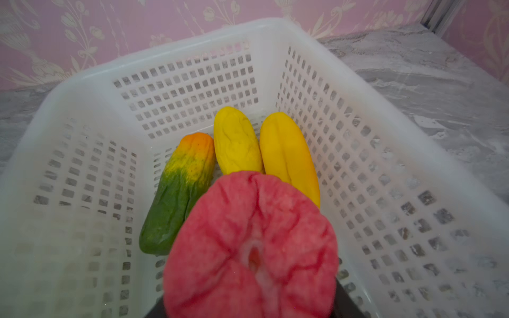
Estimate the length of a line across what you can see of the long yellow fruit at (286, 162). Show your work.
True size: about 4.4 cm
Edges: (265, 169), (310, 156)
Apparent size = sqrt((310 - 265)^2 + (169 - 156)^2) = 47 px
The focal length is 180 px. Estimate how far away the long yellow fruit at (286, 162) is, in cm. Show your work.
Distance = focal length * true size / apparent size = 180 * 4.4 / 47 = 16.9 cm
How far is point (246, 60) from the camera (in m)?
0.233
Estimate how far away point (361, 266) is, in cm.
15.6
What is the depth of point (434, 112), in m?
0.247
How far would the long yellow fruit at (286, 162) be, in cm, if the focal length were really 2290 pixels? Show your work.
Distance = focal length * true size / apparent size = 2290 * 4.4 / 47 = 214.4 cm
